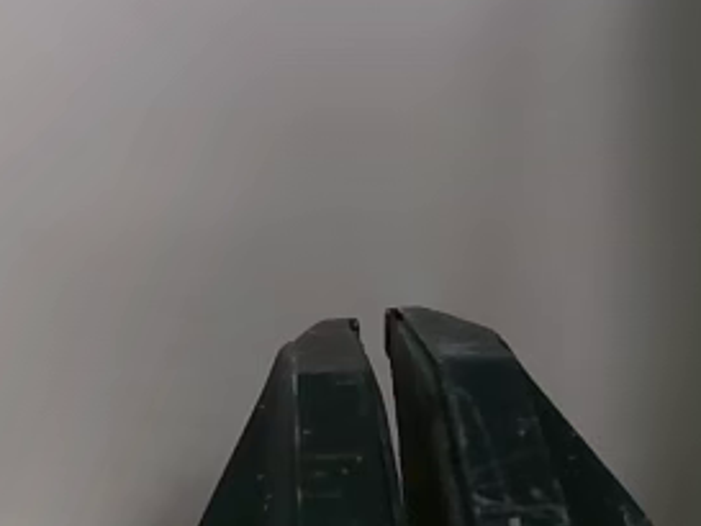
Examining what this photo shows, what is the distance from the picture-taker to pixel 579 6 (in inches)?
5.89

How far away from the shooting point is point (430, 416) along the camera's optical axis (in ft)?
0.259

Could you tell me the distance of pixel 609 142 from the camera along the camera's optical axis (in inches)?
5.50

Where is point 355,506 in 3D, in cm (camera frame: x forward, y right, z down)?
(6.8, 0.0, 1.6)

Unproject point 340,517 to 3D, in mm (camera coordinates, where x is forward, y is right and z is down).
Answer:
(67, -1, 17)

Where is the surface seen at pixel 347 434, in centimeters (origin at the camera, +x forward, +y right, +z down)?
(7.4, 0.0, 1.3)

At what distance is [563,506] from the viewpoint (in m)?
0.069

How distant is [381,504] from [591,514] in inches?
0.54

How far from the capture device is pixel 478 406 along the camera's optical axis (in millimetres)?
76

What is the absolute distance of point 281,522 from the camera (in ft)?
0.221

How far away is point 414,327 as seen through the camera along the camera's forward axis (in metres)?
0.091

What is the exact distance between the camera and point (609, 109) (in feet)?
0.465

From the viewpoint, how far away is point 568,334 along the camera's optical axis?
0.129 meters
